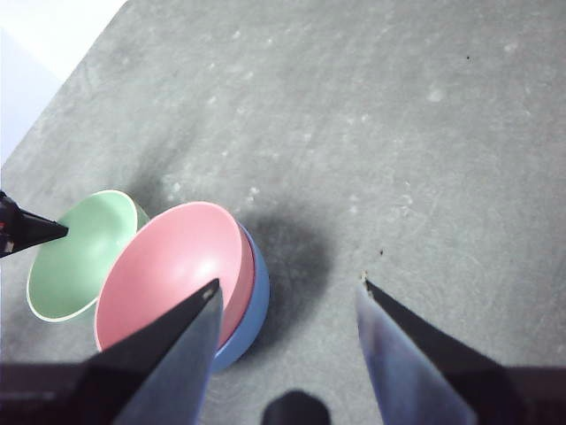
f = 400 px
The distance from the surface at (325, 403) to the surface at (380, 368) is twenty-four centimetres.
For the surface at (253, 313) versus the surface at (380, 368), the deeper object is the surface at (253, 313).
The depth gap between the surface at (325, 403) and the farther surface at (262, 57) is twenty-seven centimetres.
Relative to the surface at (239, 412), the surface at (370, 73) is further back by thirteen centimetres.
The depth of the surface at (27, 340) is fifty centimetres.
